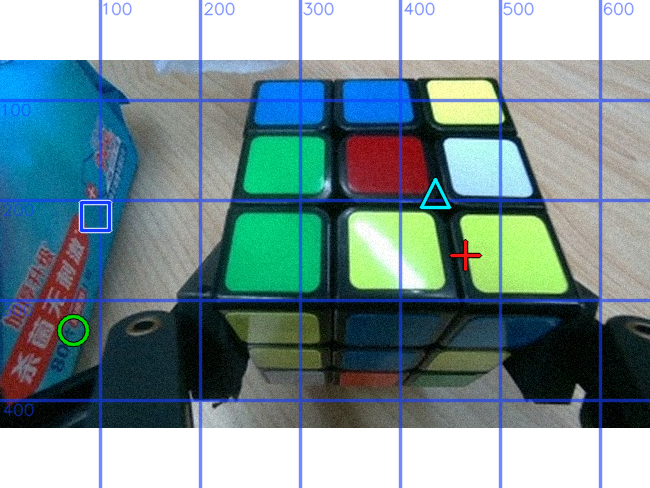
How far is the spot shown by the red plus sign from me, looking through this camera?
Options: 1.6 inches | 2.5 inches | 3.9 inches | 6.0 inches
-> 2.5 inches
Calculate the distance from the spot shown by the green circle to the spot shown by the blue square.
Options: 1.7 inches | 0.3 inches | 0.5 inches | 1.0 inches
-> 1.7 inches
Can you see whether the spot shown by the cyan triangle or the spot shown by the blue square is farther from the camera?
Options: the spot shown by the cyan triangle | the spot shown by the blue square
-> the spot shown by the blue square
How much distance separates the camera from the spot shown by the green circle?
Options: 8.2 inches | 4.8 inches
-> 4.8 inches
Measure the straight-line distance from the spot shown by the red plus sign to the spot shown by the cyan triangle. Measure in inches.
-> 0.5 inches
